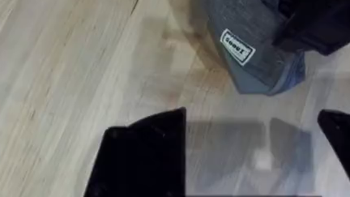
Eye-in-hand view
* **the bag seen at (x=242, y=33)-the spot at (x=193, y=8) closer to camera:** bag seen at (x=242, y=33)
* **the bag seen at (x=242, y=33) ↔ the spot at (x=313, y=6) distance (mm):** 86
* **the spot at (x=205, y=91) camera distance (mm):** 336
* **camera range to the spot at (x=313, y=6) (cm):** 19.7
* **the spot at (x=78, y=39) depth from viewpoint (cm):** 35.4
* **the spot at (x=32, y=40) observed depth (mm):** 356
